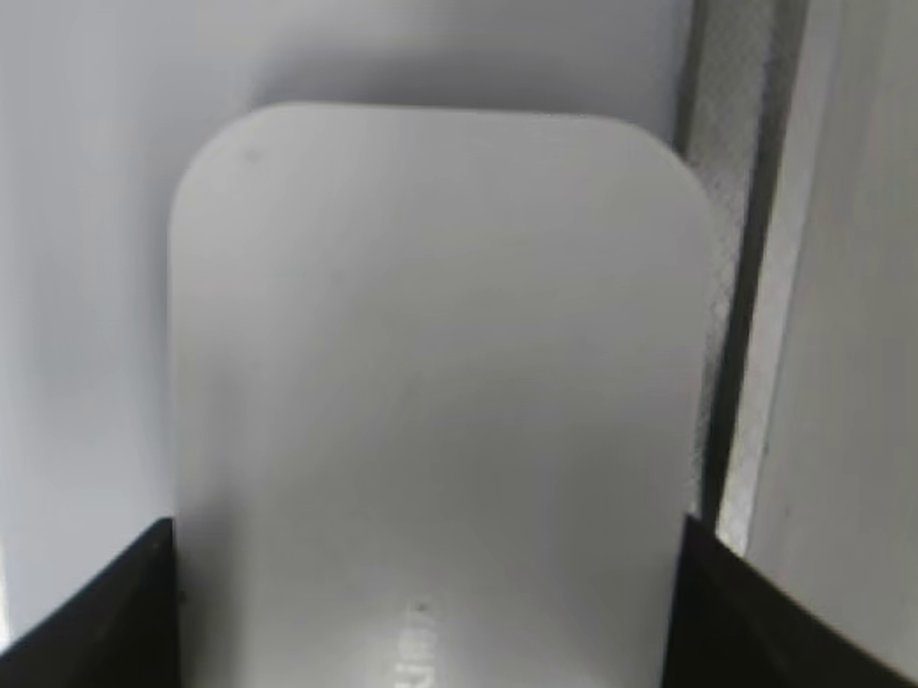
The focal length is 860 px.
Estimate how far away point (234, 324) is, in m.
0.10
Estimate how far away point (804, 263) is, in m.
0.14
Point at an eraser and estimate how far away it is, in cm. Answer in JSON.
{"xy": [438, 389], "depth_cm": 9.8}
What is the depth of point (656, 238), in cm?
9.7
